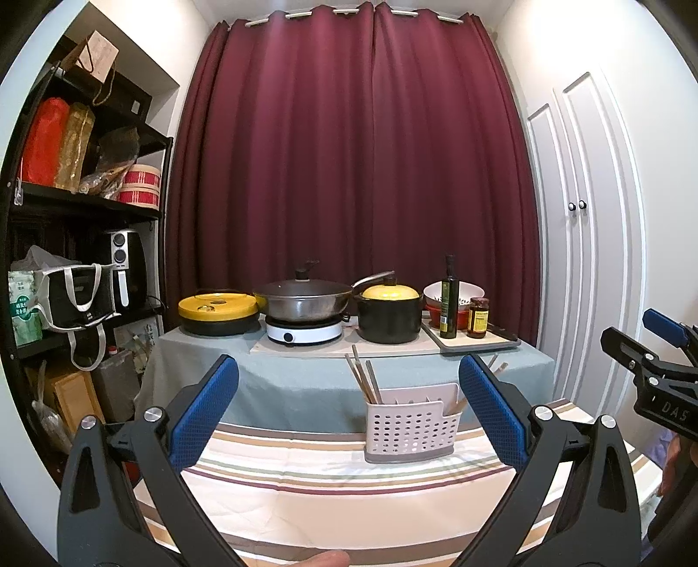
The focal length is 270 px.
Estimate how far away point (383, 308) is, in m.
0.830
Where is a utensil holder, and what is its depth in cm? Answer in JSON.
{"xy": [410, 428], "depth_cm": 44.0}
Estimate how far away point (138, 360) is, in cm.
79.0
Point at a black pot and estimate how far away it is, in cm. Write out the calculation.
Position in the image: (386, 322)
Opposite edges: (358, 320), (421, 319)
Apparent span = √((421 − 358)² + (320 − 319)²) = 63 px
Actual span ≈ 20.9 cm
Distance = focal length × actual span ÷ apparent span = 270 × 20.9 ÷ 63 = 89.6 cm
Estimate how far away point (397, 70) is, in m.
1.031
